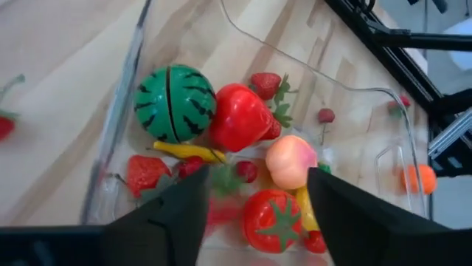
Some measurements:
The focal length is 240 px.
**Suppose the picture is spun 180°: on which side of the strawberry at pixel x=266, y=84 does the striped green melon land, right or left?**
right

**If your eyes travel down the frame, which of the tomato at pixel x=276, y=219 or the strawberry at pixel x=266, y=84 is the final one they meet?**
the tomato

**To make the strawberry at pixel x=266, y=84 as far from the camera as the striped green melon, which way would the strawberry at pixel x=266, y=84 need to move, away from the camera or toward the camera?**
toward the camera

**Imagine showing someone this image flipped left-to-right; which object would they see farther right, the striped green melon or the strawberry at pixel x=266, y=84?**
the striped green melon

**Of the statements the strawberry at pixel x=266, y=84 is nearer or the striped green melon is nearer, regarding closeness to the lens, which one holds?**
the striped green melon is nearer

